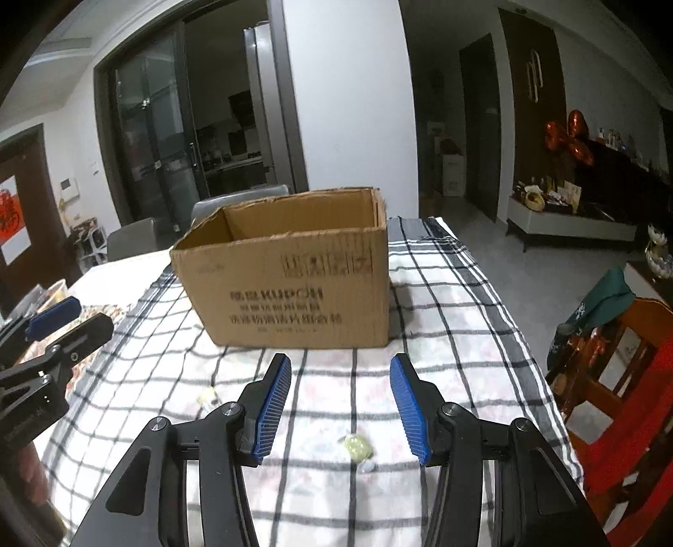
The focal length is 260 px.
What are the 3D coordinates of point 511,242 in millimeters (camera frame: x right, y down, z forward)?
(1571, -439, 1986)

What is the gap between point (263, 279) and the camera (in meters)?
0.25

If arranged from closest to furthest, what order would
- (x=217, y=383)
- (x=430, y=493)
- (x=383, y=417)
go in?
(x=430, y=493) → (x=383, y=417) → (x=217, y=383)

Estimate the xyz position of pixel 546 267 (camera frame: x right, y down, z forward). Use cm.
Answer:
(167.8, -18.0, 161.7)

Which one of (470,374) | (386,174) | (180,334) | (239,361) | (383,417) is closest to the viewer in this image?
(383,417)

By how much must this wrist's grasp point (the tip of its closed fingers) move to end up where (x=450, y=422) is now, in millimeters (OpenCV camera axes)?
(35, 7, -58)

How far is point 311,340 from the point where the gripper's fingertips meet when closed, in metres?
0.18

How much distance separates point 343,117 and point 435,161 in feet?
8.04

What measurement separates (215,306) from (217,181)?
11.879 ft

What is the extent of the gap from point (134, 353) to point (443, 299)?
507mm

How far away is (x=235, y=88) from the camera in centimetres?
252.0

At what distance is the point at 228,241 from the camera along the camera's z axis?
0.37m

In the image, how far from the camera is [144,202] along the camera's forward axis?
1494 mm

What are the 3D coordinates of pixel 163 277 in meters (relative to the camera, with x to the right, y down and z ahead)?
(-0.447, -0.031, 0.545)

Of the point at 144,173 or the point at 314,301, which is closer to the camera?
the point at 314,301

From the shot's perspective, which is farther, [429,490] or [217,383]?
[217,383]

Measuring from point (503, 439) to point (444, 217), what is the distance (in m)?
2.83

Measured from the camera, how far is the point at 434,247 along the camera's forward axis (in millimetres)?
494

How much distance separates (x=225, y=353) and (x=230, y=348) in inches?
0.42

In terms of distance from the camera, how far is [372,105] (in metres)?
1.05

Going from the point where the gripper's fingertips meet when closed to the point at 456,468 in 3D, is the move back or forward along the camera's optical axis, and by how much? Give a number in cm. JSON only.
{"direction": "back", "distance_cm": 7.7}

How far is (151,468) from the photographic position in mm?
43

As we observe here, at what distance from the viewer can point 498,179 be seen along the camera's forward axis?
2.13 meters

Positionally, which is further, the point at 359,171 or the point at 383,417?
the point at 359,171

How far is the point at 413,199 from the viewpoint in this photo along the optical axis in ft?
4.41

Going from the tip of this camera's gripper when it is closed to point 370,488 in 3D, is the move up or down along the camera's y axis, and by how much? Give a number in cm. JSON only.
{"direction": "down", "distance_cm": 12.9}

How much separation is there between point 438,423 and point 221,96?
13.319 feet
